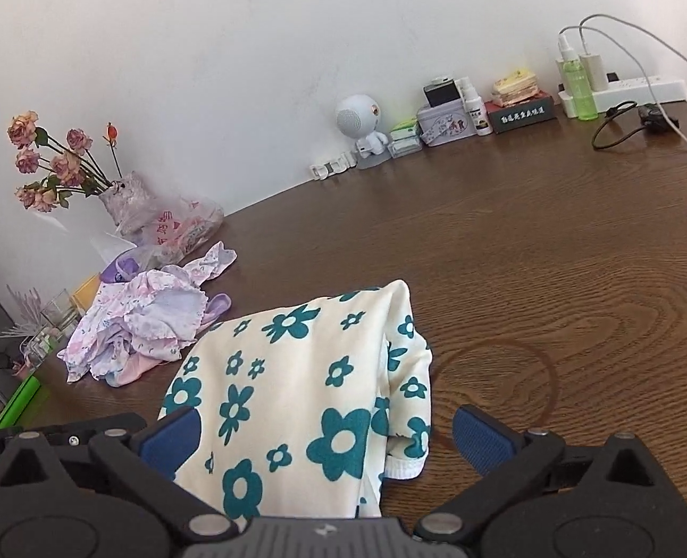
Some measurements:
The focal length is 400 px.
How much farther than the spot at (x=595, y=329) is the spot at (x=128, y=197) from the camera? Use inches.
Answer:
29.0 inches
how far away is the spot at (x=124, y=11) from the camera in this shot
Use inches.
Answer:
27.3 inches
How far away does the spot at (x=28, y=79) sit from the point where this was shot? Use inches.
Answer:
34.9 inches
